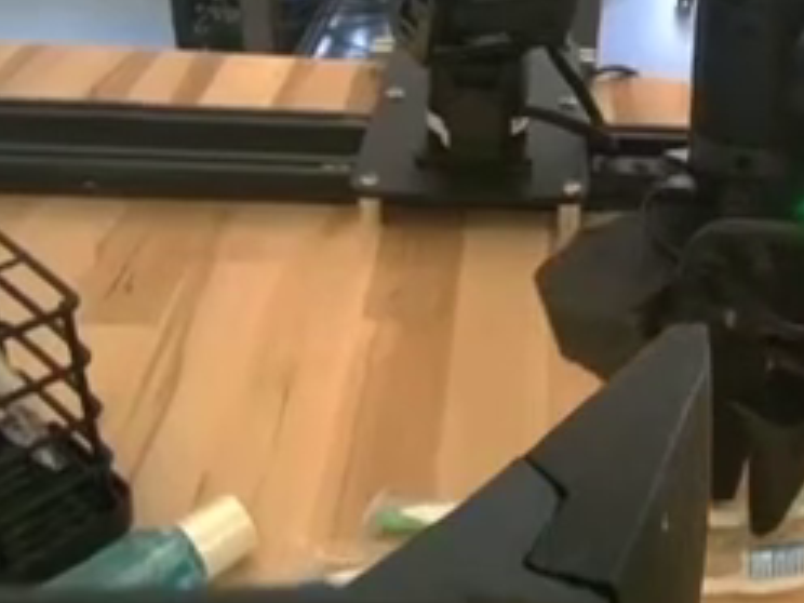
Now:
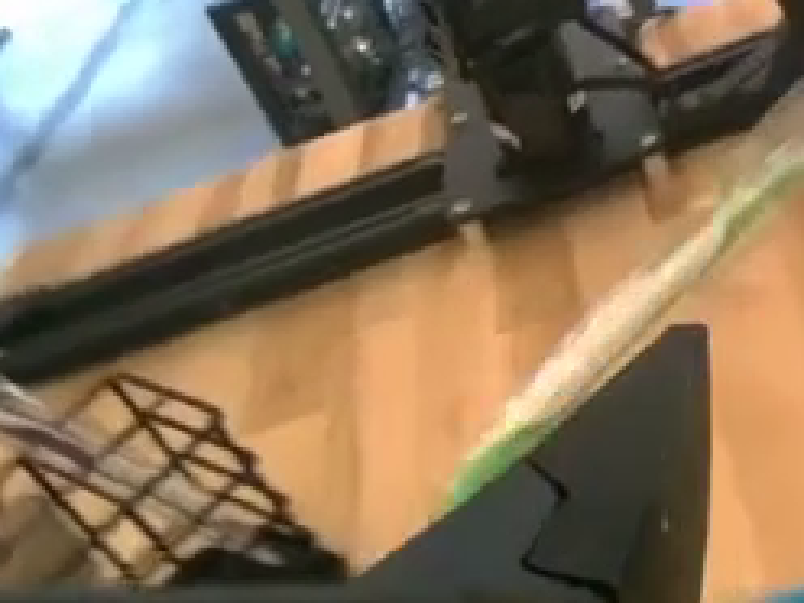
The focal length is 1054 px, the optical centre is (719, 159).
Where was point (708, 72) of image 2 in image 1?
[651, 146]
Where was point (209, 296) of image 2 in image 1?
[76, 166]
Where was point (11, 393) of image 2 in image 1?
out of view
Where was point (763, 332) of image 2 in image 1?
hidden
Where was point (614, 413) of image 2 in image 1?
on the gripper
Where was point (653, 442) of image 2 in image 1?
on the gripper
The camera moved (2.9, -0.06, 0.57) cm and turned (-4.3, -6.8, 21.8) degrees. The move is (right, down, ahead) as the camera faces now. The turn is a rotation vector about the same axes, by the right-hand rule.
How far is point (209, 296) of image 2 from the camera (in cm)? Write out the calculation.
Same point in image 1: (76, 166)
Lens distortion: too large to triangulate
Estimated depth ≈ 58.3 cm
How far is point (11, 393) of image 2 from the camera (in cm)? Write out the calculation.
Same point in image 1: out of view, so can't triangulate
Estimated depth ≈ 34.0 cm
